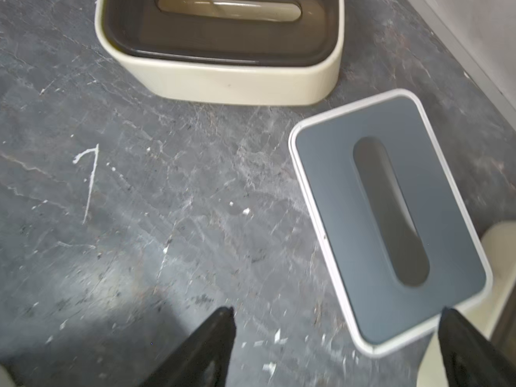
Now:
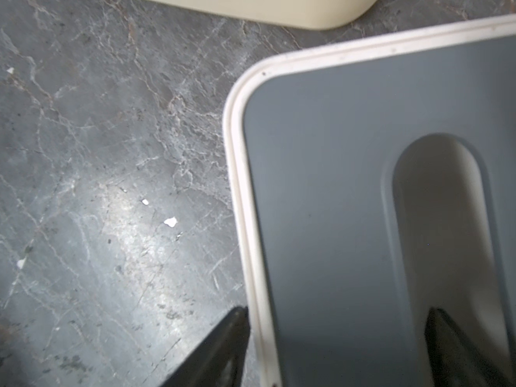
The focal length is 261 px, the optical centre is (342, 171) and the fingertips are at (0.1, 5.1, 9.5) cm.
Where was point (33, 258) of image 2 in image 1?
[172, 245]
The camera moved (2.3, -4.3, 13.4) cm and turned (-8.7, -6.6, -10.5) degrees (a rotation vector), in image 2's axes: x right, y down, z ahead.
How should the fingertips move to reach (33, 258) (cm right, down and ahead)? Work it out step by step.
Match in image 1: (172, 245)
Lens distortion: small
Corrected for the turn = (172, 245) rotated by (8.7, 6.6, 10.5) degrees = (209, 174)
Shift in x = 209 - 33 = 176 px
Pixels from centre = 209 - 342 = -133 px
Depth = (focal length * move right - pixels from centre * move ahead) / shift = (261 * 2.3 - (-133) * 13.4) / 176 = (600.3 - (-1782.2)) / 176 = 2382.5 / 176 = 13.5 cm
Right of the camera ~ -16.0 cm
Down from the camera ~ 4.2 cm
Offset = (right, down, depth) - fingertips = (-16.0, 4.2, 13.5) - (0.1, 5.1, 9.5) = (-16.1, -0.9, 4.0) cm
If I closed now, would that point be between the fingertips? no
